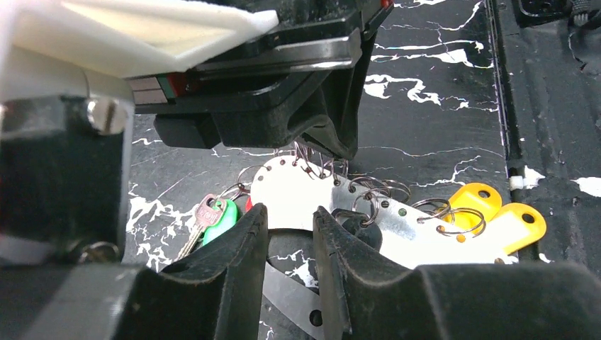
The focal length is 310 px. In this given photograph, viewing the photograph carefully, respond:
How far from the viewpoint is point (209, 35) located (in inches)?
2.51

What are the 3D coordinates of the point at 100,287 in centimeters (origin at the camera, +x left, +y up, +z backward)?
(2.0, -1.2, -3.2)

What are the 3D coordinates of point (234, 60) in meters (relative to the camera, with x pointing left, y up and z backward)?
(0.014, 0.027, -0.074)

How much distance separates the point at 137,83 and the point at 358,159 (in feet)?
0.473

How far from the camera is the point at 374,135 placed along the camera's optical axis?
0.679 ft

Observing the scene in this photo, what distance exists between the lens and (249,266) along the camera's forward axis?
8.3 centimetres

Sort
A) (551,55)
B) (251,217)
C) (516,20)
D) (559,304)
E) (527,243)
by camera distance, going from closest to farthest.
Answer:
(559,304) < (251,217) < (527,243) < (551,55) < (516,20)

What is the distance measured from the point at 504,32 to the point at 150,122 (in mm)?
292

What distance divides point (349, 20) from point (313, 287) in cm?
14.3

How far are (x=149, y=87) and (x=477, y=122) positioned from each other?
191mm

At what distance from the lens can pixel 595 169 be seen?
0.168 meters

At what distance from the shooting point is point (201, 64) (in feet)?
0.264

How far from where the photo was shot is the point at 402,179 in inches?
7.40

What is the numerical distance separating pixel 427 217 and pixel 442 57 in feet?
0.440

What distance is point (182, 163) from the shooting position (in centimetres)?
23.6

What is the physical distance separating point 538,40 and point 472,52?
45 mm

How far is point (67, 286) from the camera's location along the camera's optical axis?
0.104 ft

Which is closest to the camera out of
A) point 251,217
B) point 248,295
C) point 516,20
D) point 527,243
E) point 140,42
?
point 140,42

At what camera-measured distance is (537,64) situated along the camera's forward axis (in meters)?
0.207

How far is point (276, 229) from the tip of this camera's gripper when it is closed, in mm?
46

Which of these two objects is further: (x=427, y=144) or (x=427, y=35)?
(x=427, y=35)

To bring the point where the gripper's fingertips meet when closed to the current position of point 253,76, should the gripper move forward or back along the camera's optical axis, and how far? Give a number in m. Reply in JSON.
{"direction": "back", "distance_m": 0.072}

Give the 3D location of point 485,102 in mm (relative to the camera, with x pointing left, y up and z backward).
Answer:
(-126, 47, -200)

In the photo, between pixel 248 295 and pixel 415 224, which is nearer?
pixel 248 295

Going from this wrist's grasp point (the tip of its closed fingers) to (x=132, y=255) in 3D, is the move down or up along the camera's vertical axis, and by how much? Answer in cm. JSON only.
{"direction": "down", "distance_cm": 3.8}

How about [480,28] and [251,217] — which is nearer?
[251,217]

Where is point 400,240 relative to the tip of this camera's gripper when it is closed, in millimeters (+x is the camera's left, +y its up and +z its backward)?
(-57, -17, -10)
